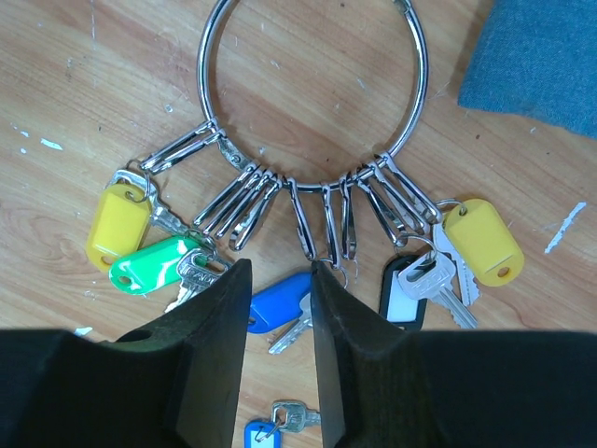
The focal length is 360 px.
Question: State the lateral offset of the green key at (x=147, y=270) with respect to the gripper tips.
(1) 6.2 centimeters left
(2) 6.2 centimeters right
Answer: (1)

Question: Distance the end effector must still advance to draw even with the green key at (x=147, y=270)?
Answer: 0.9 centimeters

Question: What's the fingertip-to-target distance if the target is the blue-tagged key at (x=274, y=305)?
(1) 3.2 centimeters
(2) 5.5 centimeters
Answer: (1)

